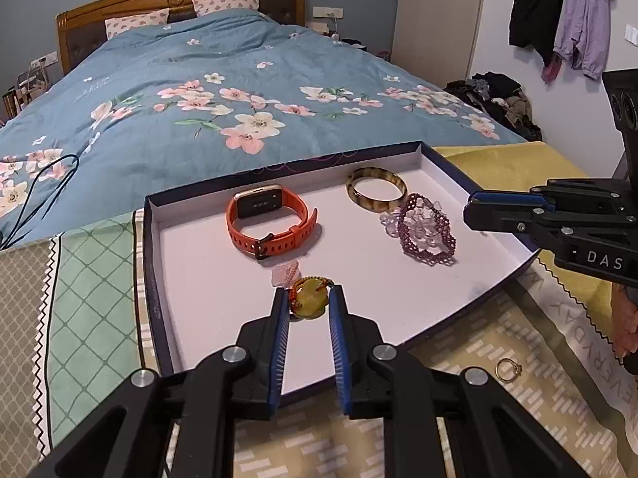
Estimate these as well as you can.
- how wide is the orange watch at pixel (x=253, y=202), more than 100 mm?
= nope
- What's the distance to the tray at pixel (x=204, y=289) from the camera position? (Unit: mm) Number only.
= 204
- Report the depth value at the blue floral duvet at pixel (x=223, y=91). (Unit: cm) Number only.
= 69.7
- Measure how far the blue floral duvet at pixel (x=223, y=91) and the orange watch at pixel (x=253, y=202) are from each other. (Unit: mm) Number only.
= 567
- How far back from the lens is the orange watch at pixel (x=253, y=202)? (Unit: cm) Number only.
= 25.1
